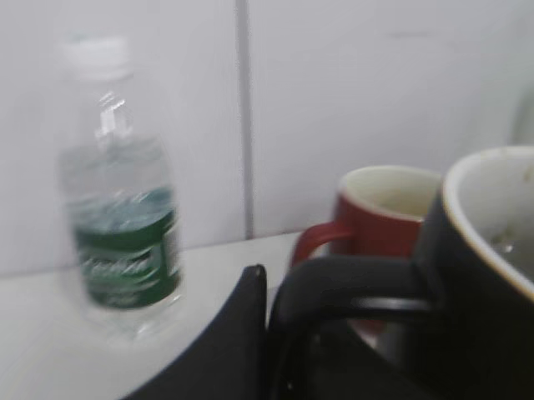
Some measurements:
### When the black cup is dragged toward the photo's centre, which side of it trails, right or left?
Right

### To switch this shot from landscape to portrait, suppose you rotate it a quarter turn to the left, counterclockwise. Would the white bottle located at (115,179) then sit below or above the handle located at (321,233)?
Below

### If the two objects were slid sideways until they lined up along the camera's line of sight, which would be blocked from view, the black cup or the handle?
The handle

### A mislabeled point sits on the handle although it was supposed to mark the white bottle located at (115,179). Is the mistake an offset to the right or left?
Right

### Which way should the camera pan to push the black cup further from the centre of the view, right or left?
Left

